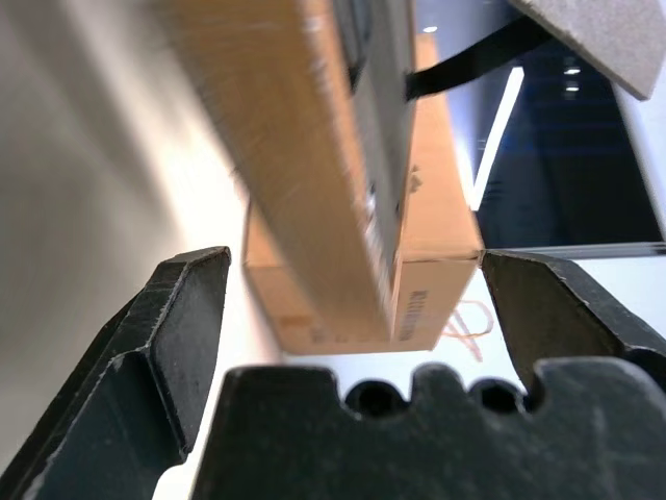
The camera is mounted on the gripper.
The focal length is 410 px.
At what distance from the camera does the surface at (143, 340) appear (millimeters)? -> That's 61 millimeters.
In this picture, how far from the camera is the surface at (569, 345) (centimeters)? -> 7.0 centimeters, roughly.
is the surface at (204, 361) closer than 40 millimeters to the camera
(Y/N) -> N
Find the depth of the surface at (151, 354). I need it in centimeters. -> 6.1 centimeters or so.
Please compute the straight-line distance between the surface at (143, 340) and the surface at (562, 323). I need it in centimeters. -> About 7.0 centimeters, straight-line.
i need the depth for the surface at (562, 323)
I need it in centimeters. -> 7.2 centimeters, roughly.
